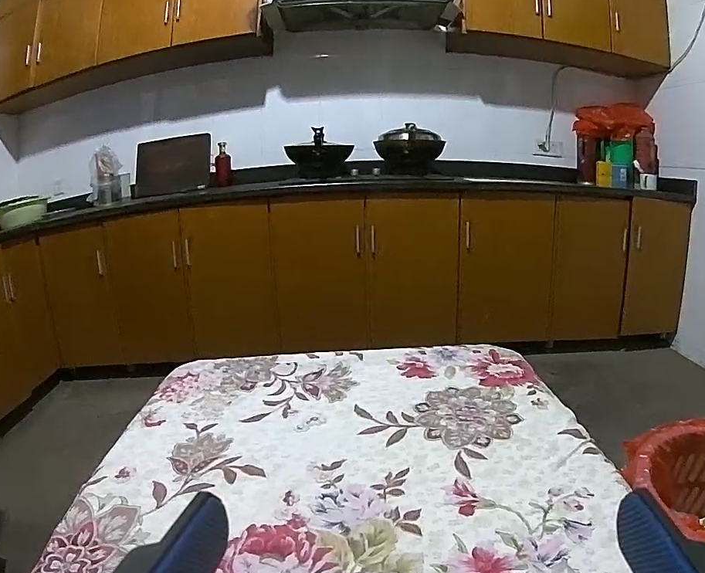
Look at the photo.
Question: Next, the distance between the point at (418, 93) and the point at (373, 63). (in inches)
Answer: ~11.1 in

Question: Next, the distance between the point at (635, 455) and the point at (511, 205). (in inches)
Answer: ~61.6 in

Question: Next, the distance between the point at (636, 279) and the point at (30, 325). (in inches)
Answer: ~108.0 in

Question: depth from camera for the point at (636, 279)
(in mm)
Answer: ~1901 mm

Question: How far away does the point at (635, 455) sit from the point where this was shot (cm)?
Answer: ~40.0 cm

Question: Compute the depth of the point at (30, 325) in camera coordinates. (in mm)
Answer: ~1752 mm

